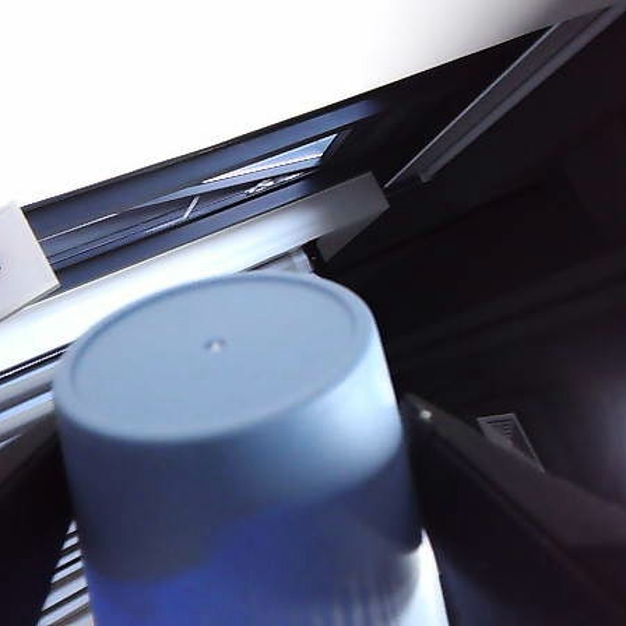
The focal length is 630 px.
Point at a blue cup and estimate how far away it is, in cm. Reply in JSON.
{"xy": [235, 415], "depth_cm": 9.0}
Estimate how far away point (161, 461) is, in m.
0.089
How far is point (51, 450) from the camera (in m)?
0.109
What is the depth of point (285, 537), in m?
0.090
